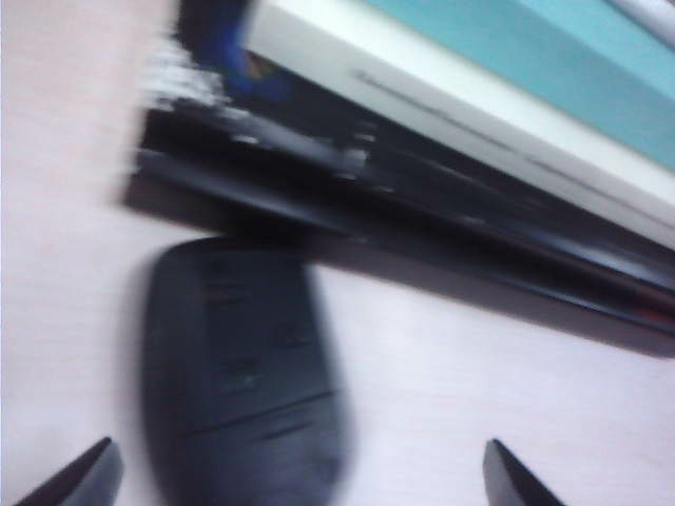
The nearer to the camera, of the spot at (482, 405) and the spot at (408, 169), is the spot at (408, 169).
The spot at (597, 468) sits 23 centimetres from the camera.
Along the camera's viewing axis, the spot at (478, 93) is 14 centimetres out.
